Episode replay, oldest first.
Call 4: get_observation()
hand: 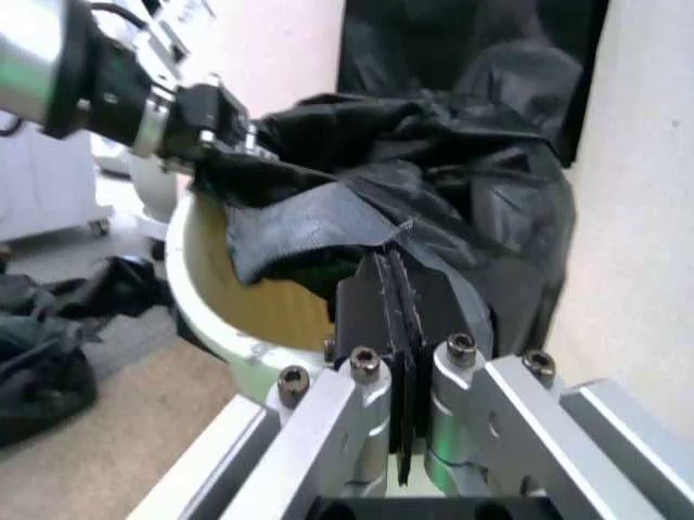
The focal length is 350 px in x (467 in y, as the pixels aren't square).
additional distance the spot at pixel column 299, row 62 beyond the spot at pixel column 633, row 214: 0.169 meters.
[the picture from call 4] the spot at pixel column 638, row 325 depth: 0.397 meters.
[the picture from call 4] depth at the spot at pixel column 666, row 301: 0.381 meters.
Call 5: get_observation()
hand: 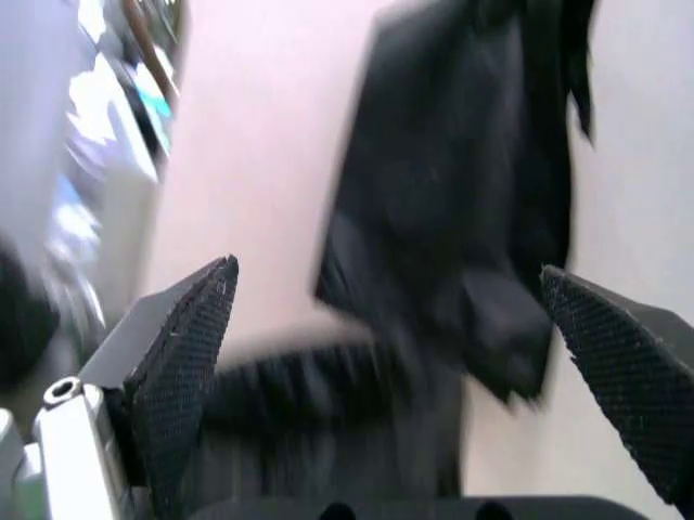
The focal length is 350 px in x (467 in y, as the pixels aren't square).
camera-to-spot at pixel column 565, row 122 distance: 0.352 meters.
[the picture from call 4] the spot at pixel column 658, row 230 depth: 0.373 meters.
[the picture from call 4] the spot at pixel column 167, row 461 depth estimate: 0.552 meters.
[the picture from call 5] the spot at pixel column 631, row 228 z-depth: 0.378 meters.
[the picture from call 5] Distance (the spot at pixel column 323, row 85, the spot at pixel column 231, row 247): 0.255 meters.
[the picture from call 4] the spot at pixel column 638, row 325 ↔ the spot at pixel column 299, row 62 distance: 0.522 meters.
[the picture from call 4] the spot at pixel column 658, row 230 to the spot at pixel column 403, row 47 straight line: 0.327 meters.
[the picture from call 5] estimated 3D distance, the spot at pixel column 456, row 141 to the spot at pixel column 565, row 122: 0.115 meters.
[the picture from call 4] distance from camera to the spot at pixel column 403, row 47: 0.448 meters.
